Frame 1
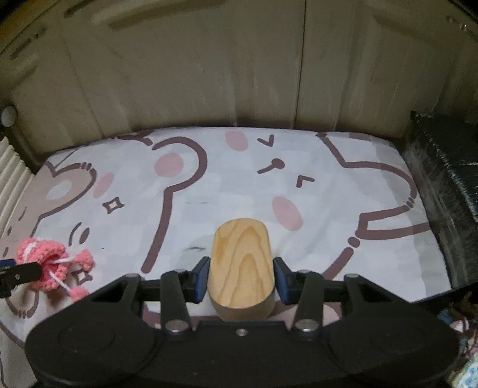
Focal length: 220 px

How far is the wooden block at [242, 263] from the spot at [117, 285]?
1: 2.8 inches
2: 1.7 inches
1
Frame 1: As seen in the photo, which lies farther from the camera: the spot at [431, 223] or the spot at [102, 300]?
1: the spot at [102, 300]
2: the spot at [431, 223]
2
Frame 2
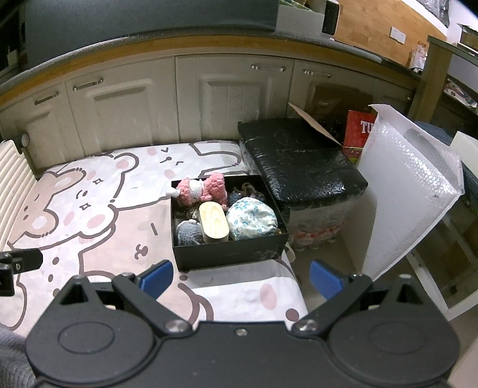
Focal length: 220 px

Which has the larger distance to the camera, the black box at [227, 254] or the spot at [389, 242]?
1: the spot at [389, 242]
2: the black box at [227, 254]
1
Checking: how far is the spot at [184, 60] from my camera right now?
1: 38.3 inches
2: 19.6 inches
2
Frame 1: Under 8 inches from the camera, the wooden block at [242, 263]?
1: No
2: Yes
2
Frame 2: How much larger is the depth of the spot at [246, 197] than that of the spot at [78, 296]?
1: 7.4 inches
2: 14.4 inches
2
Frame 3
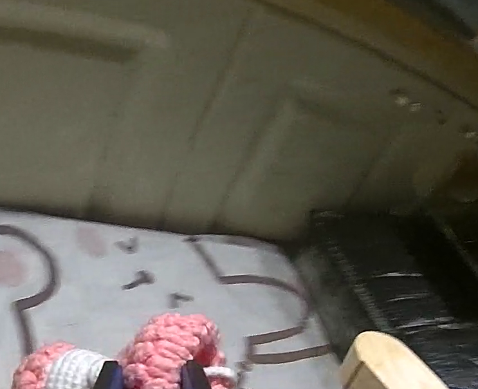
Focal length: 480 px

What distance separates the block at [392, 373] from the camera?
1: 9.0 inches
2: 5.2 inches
1
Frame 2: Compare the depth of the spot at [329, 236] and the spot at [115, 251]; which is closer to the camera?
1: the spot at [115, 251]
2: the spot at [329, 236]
1
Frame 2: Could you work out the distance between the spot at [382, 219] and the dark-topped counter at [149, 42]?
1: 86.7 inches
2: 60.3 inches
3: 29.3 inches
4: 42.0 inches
3
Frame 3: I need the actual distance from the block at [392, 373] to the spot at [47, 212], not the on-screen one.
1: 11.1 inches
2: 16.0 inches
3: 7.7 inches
2
